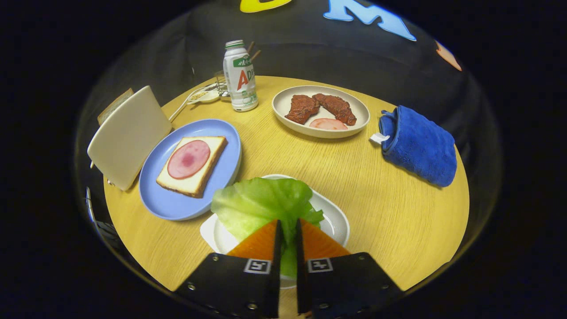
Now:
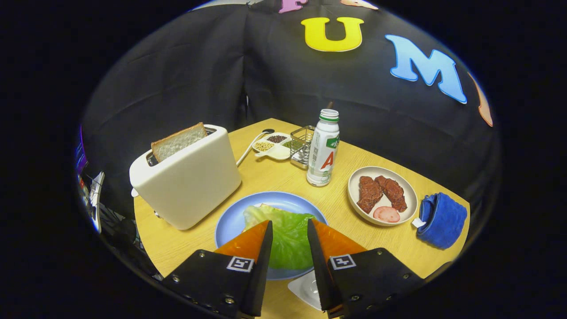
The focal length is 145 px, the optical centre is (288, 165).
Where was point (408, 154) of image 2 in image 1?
[359, 81]
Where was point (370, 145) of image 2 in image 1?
[313, 77]
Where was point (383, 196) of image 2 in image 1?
[322, 109]
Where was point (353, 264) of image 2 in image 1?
on the gripper
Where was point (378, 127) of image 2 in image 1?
[316, 58]
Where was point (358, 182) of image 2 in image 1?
[289, 100]
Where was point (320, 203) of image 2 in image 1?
[243, 125]
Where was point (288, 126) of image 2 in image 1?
hidden
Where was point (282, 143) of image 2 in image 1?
[217, 89]
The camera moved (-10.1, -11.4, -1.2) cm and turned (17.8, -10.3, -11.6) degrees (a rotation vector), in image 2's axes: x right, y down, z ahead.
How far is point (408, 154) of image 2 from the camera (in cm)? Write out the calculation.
Same point in image 1: (359, 81)
Lens distortion: too large to triangulate
Depth by eye ≈ 45.7 cm
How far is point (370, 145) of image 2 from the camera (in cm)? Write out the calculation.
Same point in image 1: (313, 77)
Lens distortion: too large to triangulate
Depth by eye ≈ 56.5 cm
